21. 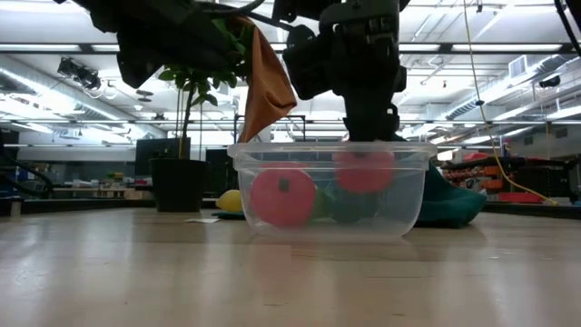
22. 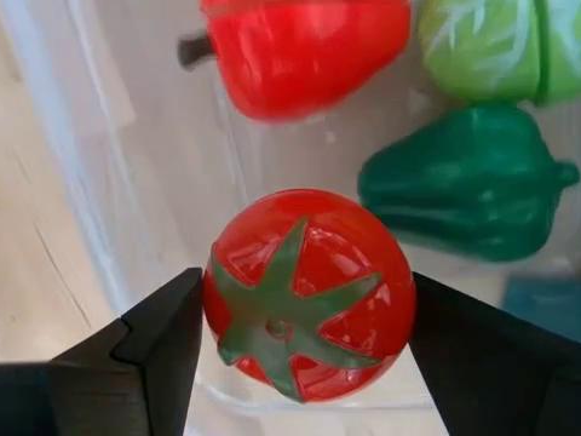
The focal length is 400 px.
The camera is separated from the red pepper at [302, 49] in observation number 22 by 3.8 inches.
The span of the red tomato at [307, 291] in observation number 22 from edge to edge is 2.0 inches.
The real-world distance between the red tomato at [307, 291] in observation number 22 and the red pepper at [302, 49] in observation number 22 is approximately 2.3 inches.
